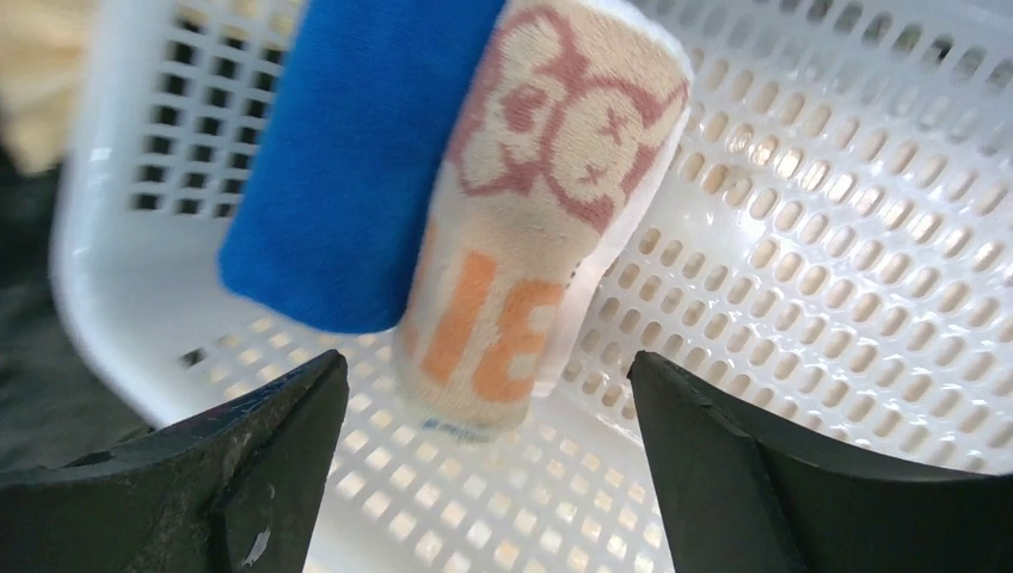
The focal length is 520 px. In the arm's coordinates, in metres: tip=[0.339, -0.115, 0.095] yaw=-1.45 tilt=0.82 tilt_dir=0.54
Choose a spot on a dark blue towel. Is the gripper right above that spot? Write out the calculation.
Dark blue towel: at (358, 155)
Spot straight below the gripper: (503, 355)
Gap right in the picture: about -0.050 m
Gap up in the picture: about 0.060 m
Picture right, in the arm's axes = (cos(yaw), sin(yaw)) = (cos(-1.45), sin(-1.45)) = (0.121, -0.993)
Picture up, in the arm's axes = (-sin(yaw), cos(yaw)) = (0.993, 0.121)
Move = gap right * picture right + gap up * picture up = -0.050 * (0.121, -0.993) + 0.060 * (0.993, 0.121) = (0.054, 0.057) m
Goal = tip + move = (0.339, -0.115) + (0.054, 0.057) = (0.393, -0.058) m
Distance to move = sqrt(0.054^2 + 0.057^2) = 0.079 m
Lined up (within 0.02 m)? 0.079 >= 0.02, so no
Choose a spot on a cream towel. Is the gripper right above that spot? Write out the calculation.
Cream towel: at (538, 179)
Spot straight below the gripper: (503, 355)
Gap right in the picture: about 0.010 m
Gap up in the picture: about 0.051 m
Picture right, in the arm's axes = (cos(yaw), sin(yaw)) = (cos(-1.45), sin(-1.45)) = (0.121, -0.993)
Picture up, in the arm's axes = (-sin(yaw), cos(yaw)) = (0.993, 0.121)
Move = gap right * picture right + gap up * picture up = 0.010 * (0.121, -0.993) + 0.051 * (0.993, 0.121) = (0.052, -0.004) m
Goal = tip + move = (0.339, -0.115) + (0.052, -0.004) = (0.391, -0.119) m
Distance to move = sqrt(0.052^2 + (-0.004)^2) = 0.052 m
Lined up (within 0.02 m)? 0.052 >= 0.02, so no
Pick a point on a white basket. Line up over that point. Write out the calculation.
White basket: at (814, 239)
Spot straight below the gripper: (503, 355)
Gap right in the picture: about 0.090 m
Gap up in the picture: about 0.034 m
Picture right, in the arm's axes = (cos(yaw), sin(yaw)) = (cos(-1.45), sin(-1.45)) = (0.121, -0.993)
Picture up, in the arm's axes = (-sin(yaw), cos(yaw)) = (0.993, 0.121)
Move = gap right * picture right + gap up * picture up = 0.090 * (0.121, -0.993) + 0.034 * (0.993, 0.121) = (0.045, -0.085) m
Goal = tip + move = (0.339, -0.115) + (0.045, -0.085) = (0.384, -0.200) m
Distance to move = sqrt(0.045^2 + (-0.085)^2) = 0.096 m
Lined up already (within 0.02 m)? 0.096 >= 0.02, so no
